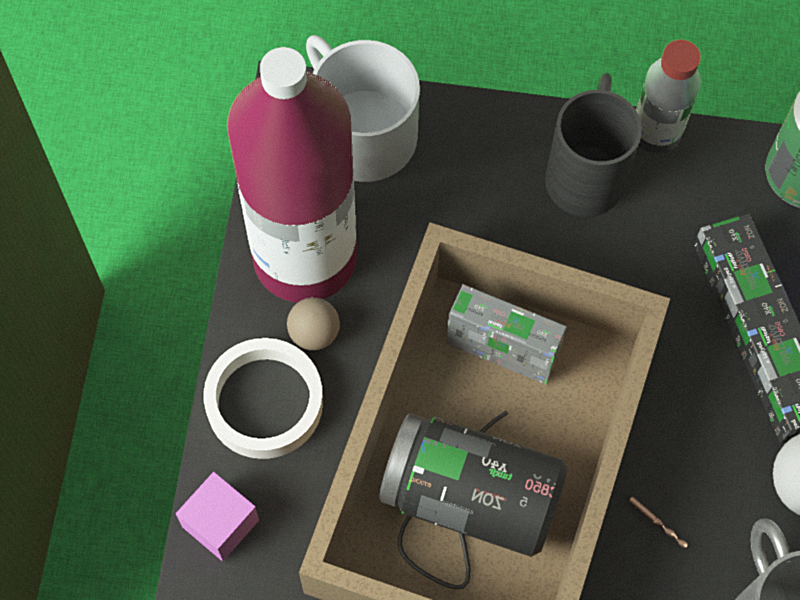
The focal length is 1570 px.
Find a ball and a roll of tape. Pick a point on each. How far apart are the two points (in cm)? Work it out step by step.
Ball: at (313, 323), depth ≈ 126.1 cm
Roll of tape: at (253, 354), depth ≈ 127.9 cm
Difference across the image ≈ 5.6 cm
Depth difference = 127.9 − 126.1 = 1.8 cm
Distance = √(difference across the image² + depth difference²) = √(5.6² + 1.8²) = 5.9 cm
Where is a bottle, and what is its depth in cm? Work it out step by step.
Position in the image: (669, 96)
Opposite edges: (643, 88), (693, 104)
Apparent size = √((693 − 643)² + (104 − 88)²) = 52 px
True size ≈ 4.4 cm
Distance = focal length × true size ÷ apparent size = 1570 × 4.4 ÷ 52 = 132.8 cm
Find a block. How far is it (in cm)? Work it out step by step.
Position in the image: (218, 516)
Opposite edges: (193, 494), (242, 537)
Apparent size = √((242 − 193)² + (537 − 494)²) = 65 px
True size ≈ 5.2 cm
Distance = focal length × true size ÷ apparent size = 1570 × 5.2 ÷ 65 = 125.6 cm
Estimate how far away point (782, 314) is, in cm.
127.3
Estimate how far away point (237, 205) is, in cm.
134.6
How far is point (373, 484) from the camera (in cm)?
125.1
